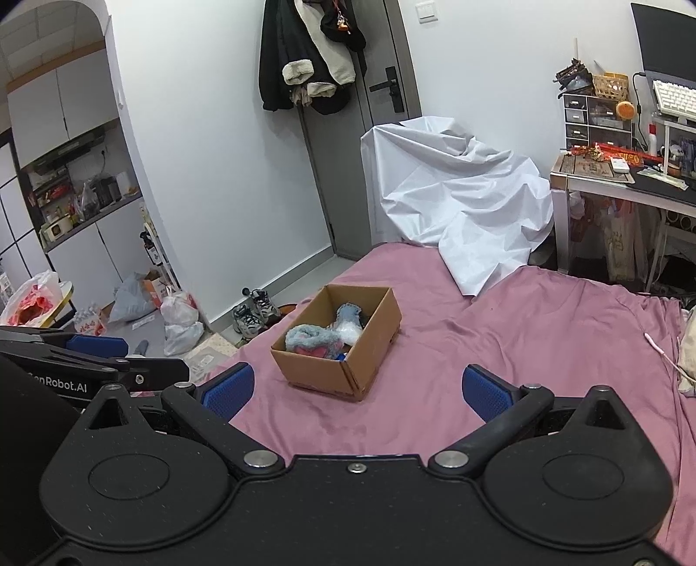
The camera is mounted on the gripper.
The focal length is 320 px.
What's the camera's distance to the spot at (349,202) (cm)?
The depth is 173.8 centimeters.

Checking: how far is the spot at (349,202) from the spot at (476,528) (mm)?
Somewhere around 1774 millimeters.

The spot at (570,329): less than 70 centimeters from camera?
Yes.

